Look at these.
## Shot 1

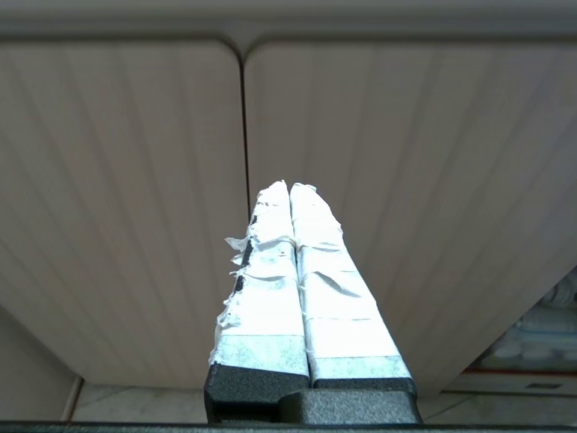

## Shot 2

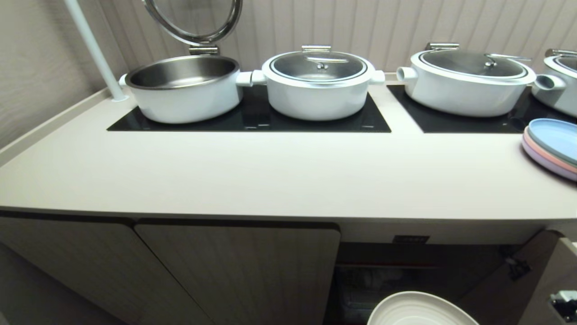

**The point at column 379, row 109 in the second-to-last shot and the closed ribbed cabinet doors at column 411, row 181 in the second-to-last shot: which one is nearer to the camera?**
point at column 379, row 109 in the second-to-last shot

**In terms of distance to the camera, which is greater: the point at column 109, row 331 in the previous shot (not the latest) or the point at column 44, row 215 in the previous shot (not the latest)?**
point at column 109, row 331 in the previous shot (not the latest)

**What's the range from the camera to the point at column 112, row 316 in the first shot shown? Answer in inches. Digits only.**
25

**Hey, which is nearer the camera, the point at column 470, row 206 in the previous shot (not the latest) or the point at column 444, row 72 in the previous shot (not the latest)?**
point at column 444, row 72 in the previous shot (not the latest)

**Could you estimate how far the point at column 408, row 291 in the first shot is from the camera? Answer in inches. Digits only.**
23

